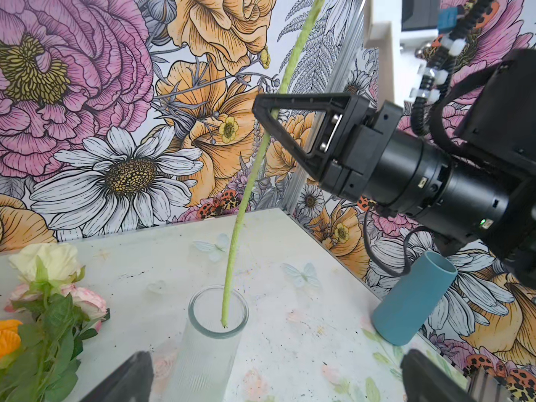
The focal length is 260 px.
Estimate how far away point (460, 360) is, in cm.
69.0
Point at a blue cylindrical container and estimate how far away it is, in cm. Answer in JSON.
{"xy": [410, 301], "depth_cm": 57.1}
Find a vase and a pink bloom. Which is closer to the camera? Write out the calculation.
Vase: pixel (192, 399), depth ≈ 31.5 cm
Pink bloom: pixel (87, 299), depth ≈ 39.3 cm
Compare the depths: 31.5 < 39.3
Closer to the camera: vase
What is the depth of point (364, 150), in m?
0.169
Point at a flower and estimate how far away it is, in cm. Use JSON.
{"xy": [222, 29], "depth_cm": 53.5}
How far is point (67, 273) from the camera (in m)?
0.394
